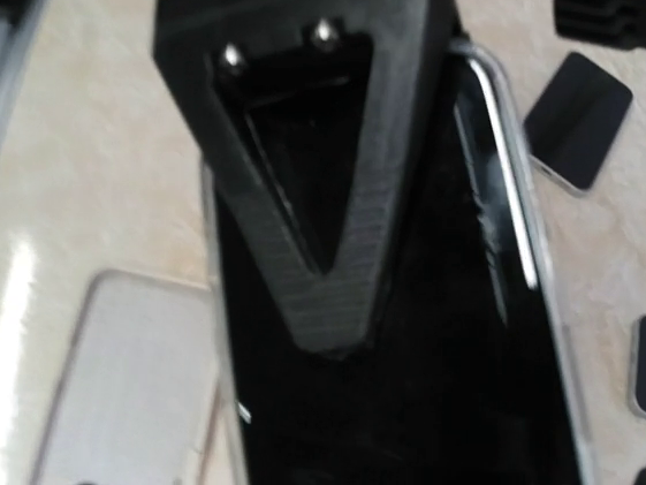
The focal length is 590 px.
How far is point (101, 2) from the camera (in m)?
0.383
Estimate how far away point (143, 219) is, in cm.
31.1
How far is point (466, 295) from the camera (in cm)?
11.5
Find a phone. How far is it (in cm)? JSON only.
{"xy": [574, 121], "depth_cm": 44.4}
